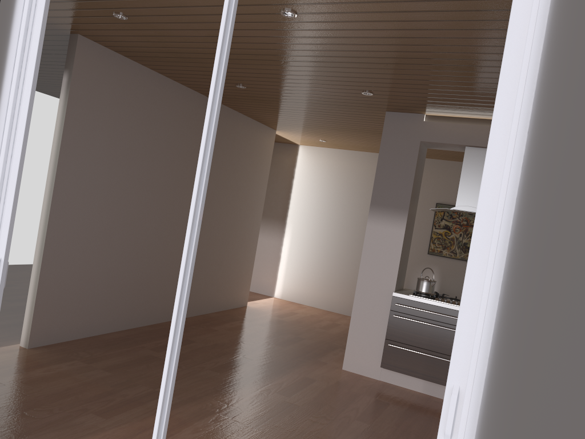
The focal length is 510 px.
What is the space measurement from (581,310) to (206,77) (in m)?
4.34

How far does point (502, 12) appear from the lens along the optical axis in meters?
2.59

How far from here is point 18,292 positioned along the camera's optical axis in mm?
6162

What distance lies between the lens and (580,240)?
141 cm

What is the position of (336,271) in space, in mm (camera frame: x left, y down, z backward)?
(-736, 869, -8423)

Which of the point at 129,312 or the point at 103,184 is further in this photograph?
the point at 129,312

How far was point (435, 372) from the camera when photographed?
4791mm

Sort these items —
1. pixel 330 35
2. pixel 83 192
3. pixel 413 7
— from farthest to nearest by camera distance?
pixel 83 192 → pixel 330 35 → pixel 413 7

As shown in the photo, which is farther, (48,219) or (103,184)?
(103,184)

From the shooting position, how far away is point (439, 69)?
363cm

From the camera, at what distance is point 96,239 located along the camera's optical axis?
4.81m

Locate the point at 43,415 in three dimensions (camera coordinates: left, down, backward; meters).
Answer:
(1.56, 1.23, -3.18)

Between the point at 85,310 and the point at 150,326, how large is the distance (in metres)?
0.99

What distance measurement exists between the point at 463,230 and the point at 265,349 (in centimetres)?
377

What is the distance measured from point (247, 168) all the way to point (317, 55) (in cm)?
347

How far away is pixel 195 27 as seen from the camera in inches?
142

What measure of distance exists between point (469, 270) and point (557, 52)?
2.26ft

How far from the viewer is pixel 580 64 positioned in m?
1.44

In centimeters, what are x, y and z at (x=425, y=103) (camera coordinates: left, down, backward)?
(-122, -106, -462)

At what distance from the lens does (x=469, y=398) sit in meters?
1.53

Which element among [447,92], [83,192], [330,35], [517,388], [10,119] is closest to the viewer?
[517,388]

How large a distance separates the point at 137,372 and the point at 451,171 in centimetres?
553

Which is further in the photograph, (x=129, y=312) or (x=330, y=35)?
(x=129, y=312)
